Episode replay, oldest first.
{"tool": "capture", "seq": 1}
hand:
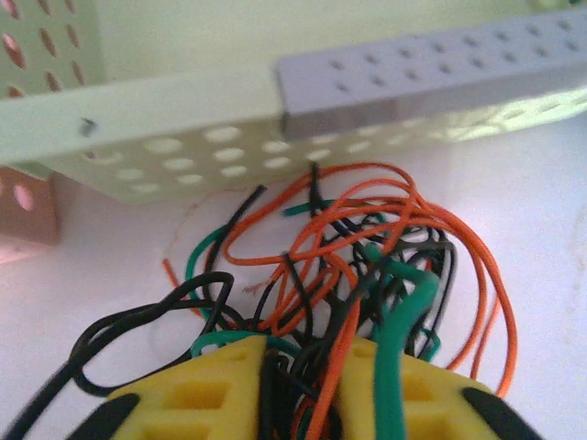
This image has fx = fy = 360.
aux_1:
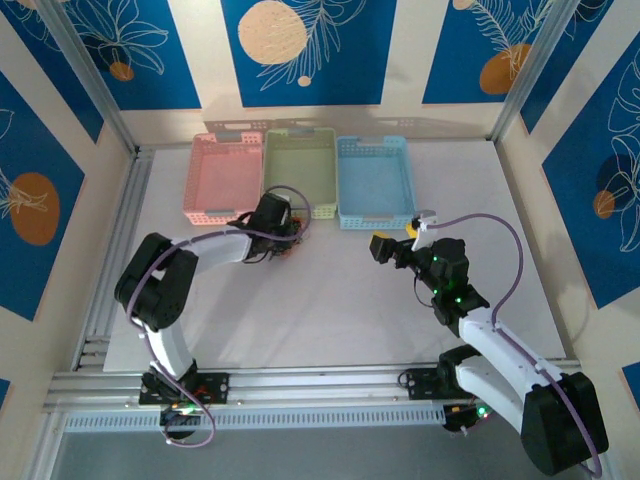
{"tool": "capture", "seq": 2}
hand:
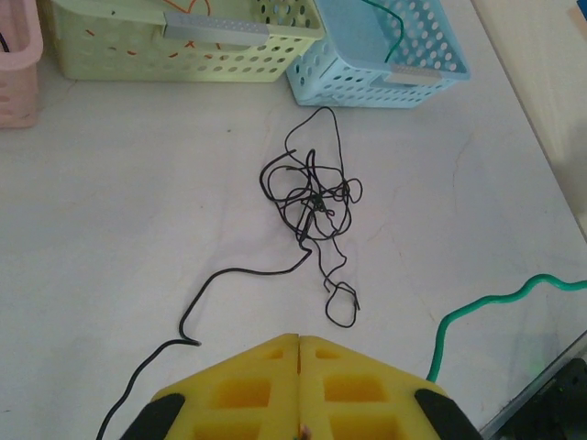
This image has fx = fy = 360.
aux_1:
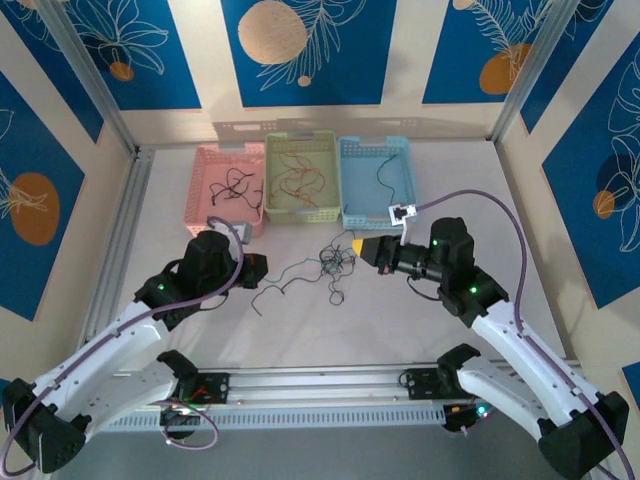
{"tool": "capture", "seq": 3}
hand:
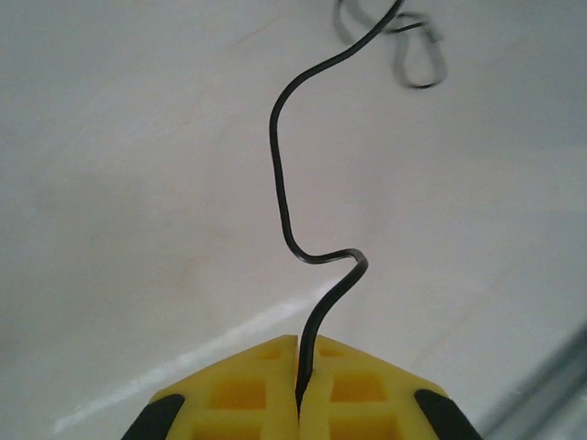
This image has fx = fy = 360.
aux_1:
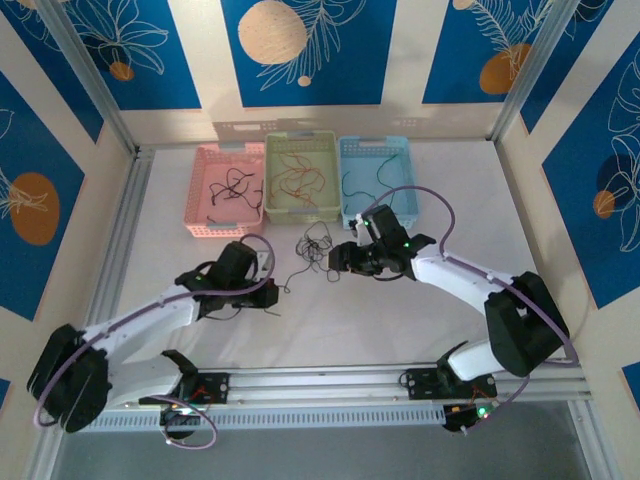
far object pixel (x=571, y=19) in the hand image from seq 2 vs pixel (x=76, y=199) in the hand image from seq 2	pixel (x=571, y=19) in the hand image from seq 2
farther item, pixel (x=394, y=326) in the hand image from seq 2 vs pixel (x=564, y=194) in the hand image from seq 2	pixel (x=564, y=194) in the hand image from seq 2
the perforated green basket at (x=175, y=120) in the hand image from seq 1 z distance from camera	0.057m
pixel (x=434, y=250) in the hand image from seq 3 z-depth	0.209m
